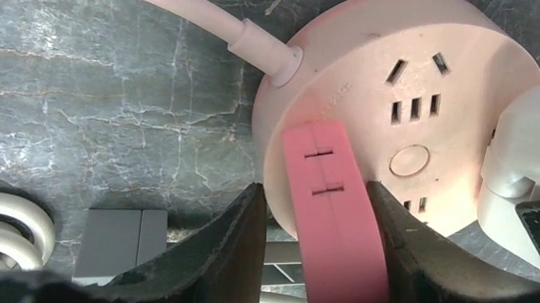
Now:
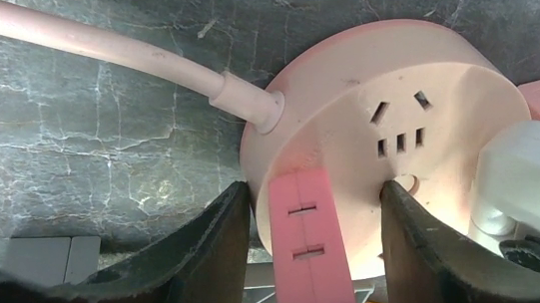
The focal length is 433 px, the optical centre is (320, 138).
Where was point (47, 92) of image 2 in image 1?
[130, 66]
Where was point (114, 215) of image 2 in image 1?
[180, 190]
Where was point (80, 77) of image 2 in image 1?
[159, 52]
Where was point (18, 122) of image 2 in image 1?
[104, 95]
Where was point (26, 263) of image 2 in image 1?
[104, 231]
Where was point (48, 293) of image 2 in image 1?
on the gripper
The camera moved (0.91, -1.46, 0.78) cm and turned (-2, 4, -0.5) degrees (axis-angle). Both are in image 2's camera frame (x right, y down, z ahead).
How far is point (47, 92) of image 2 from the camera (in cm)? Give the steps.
Match in image 1: (130, 66)
Lens distortion: small
With the camera's turn undone = (130, 66) rotated by (2, -4, 0.5) degrees = (92, 46)
Parallax in y = 46 - 92 = -46 px
Pixels from centre = 46 - 138 = -92 px
Depth = (focal length * move down - pixels from centre * move ahead) / parallax = (433 * (-1.46) - (-92) * 0.78) / (-46) = (-632.18 - (-71.76)) / (-46) = -560.42 / (-46) = 12.2 cm
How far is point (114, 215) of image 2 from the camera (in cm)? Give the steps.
Match in image 1: (180, 190)
Lens distortion: small
With the camera's turn undone = (180, 190) rotated by (2, -4, 0.5) degrees = (146, 174)
Parallax in y = 174 - 215 = -41 px
Pixels from centre = 174 - 138 = 36 px
Depth = (focal length * move down - pixels from centre * move ahead) / parallax = (433 * (-1.46) - 36 * 0.78) / (-41) = (-632.18 - 28.08) / (-41) = -660.26 / (-41) = 16.1 cm
